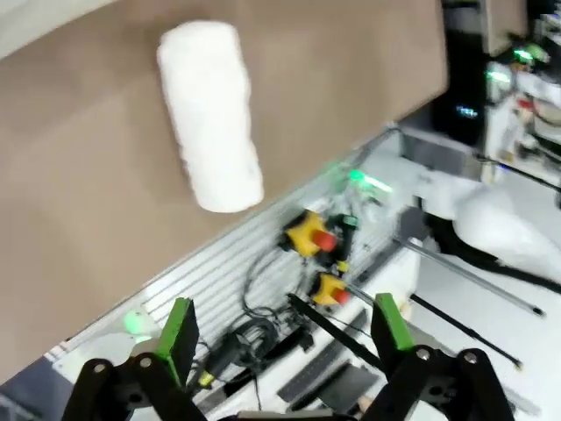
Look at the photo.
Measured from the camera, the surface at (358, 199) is 842 mm away.
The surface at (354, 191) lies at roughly 830 mm from the camera.
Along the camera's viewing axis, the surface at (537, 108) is 1298 mm out.
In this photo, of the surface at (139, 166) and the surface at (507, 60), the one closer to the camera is the surface at (139, 166).
